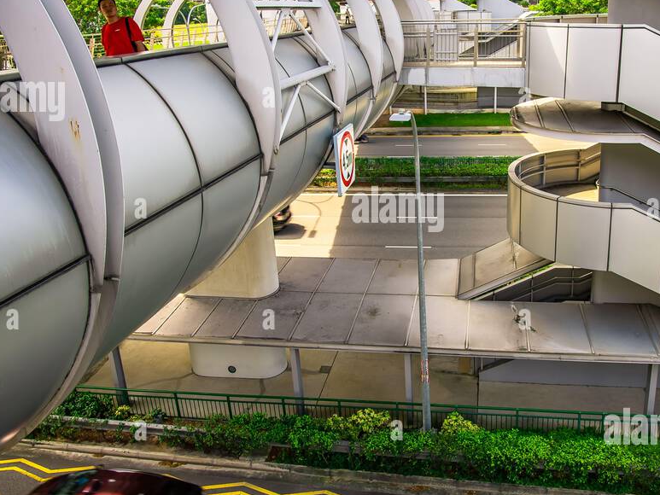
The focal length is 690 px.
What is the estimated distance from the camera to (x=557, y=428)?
16014 millimetres

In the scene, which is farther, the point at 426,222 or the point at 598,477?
the point at 426,222

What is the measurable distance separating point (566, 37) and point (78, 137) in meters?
11.5

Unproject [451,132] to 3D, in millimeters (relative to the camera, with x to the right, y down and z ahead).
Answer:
(8248, -7801, 46177)

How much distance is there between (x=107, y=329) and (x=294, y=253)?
21.6 m

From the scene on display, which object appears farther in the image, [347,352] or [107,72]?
[347,352]

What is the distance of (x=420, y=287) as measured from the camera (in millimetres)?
14697

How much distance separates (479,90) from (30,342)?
2001 inches

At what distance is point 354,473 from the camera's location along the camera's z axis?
51.5 feet

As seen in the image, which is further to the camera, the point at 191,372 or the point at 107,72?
the point at 191,372

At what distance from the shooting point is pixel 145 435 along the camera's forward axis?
17.5 metres

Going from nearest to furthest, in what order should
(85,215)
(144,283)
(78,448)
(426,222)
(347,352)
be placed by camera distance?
(85,215) → (144,283) → (78,448) → (347,352) → (426,222)

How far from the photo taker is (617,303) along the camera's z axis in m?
17.1

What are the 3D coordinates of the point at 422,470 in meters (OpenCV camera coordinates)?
(2.10, 5.05, 15.46)

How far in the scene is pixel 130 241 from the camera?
623cm

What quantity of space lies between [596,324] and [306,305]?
733 cm

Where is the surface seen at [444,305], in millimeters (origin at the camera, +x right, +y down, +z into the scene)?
(2987, 1498, 17725)

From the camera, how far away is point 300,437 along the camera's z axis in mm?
16055

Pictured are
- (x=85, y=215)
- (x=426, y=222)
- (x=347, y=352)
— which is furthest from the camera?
(x=426, y=222)

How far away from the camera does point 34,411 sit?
5717 mm

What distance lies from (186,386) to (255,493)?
4993mm

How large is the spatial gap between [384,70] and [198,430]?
10.0 m

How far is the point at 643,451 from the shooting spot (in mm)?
14489
